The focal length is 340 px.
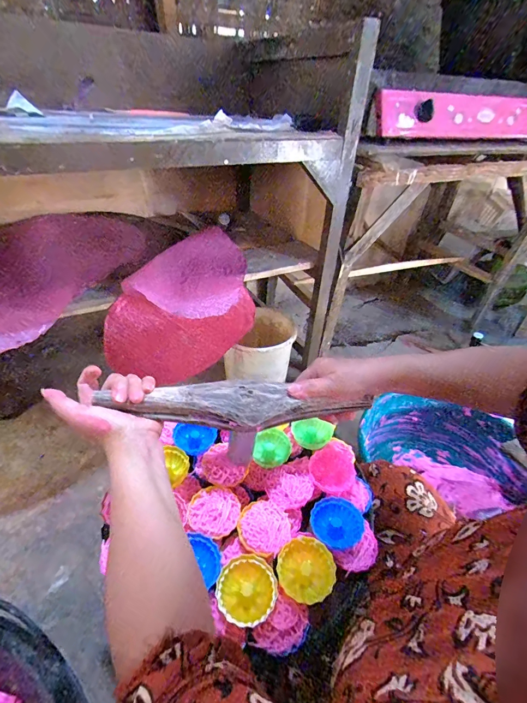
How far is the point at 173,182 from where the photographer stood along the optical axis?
3.405ft

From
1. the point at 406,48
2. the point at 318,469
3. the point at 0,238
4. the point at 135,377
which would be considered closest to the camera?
the point at 135,377

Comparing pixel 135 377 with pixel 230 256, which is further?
pixel 230 256

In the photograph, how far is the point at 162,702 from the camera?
0.685 feet

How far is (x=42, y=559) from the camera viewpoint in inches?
28.74

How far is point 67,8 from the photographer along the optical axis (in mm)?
902

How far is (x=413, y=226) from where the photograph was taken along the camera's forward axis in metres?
1.658

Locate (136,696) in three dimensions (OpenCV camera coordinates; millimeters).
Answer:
(-80, 216, 213)

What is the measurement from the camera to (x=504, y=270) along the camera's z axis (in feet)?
4.464

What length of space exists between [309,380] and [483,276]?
1430 mm

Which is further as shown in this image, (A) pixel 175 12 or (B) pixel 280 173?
(A) pixel 175 12

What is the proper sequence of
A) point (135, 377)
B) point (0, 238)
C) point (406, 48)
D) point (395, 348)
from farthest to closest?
point (395, 348) → point (0, 238) → point (406, 48) → point (135, 377)

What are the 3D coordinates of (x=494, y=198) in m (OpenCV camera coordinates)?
(0.992, -0.655, 1.456)

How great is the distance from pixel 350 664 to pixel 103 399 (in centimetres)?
32.0

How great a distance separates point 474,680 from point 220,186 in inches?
43.22

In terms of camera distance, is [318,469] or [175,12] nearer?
[318,469]

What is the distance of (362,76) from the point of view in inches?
25.65

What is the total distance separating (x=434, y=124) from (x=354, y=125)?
28.3cm

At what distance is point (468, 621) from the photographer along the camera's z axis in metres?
0.235

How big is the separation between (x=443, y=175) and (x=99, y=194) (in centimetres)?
97.9

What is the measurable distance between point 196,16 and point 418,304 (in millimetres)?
1375

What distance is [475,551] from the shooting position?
0.285 meters

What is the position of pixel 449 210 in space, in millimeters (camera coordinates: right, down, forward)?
(853, -648, 1557)
